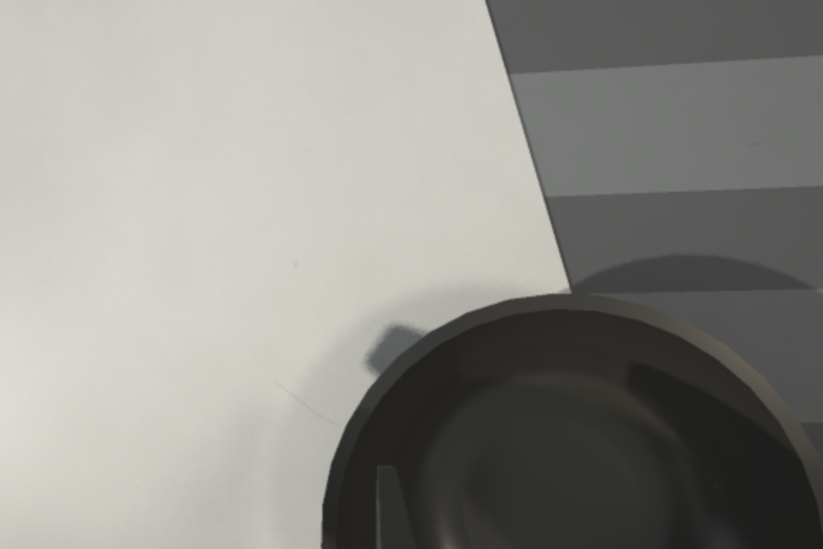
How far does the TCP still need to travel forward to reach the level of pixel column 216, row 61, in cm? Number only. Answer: 10.1
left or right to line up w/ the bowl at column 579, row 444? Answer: right
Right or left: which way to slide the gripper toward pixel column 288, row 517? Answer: right
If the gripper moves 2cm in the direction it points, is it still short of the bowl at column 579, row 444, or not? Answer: yes
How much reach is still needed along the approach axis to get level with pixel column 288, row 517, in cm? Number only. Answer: 3.2
